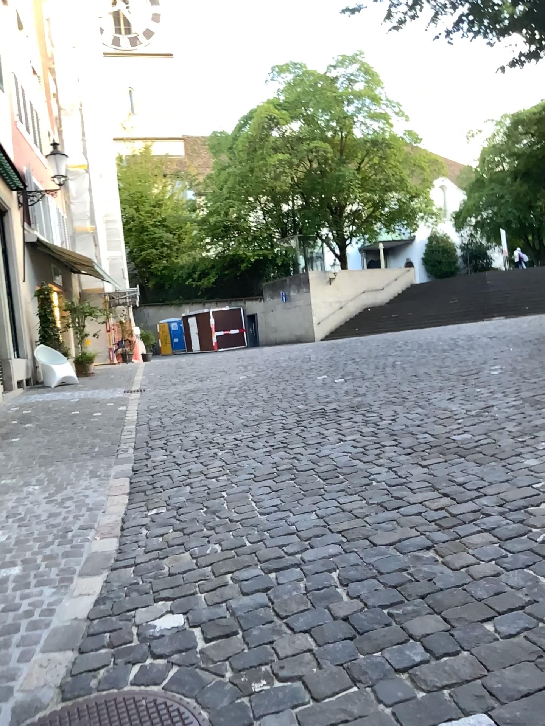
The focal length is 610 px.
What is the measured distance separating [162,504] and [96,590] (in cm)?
117

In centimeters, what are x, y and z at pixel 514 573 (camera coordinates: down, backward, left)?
(90, -251, -100)

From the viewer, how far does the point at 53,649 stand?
242cm

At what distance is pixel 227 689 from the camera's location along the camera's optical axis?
6.62 ft

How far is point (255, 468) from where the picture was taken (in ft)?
15.2

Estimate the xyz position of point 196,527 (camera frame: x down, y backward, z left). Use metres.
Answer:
(1.01, -3.54, 0.44)

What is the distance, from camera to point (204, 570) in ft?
9.64

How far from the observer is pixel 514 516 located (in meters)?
3.04

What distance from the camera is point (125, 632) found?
2482 millimetres

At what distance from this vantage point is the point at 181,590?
9.09ft

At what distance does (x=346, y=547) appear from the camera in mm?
2953

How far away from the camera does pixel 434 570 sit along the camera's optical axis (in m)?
2.61

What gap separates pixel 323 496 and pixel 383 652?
170cm

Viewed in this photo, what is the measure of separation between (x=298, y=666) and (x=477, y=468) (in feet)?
7.15

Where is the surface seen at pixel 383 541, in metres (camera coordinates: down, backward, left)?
(0.91, -2.96, -0.54)
